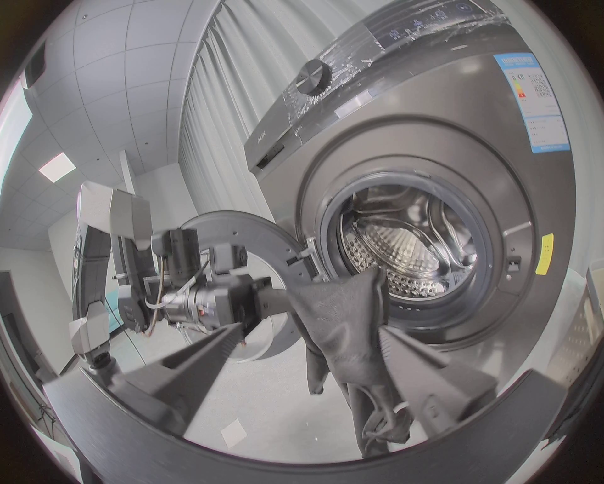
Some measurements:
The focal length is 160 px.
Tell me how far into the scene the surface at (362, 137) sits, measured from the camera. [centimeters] Roughly 20.4 cm from the viewpoint.
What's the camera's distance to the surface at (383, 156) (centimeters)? It's about 20.1 cm away.
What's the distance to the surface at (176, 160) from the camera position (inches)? The surface at (176, 160) sits about 130.7 in away.
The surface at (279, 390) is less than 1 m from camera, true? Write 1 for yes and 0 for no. 1
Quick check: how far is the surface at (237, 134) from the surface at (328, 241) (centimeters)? That's roughly 139.6 cm.
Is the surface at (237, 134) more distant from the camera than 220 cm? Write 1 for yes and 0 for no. 0
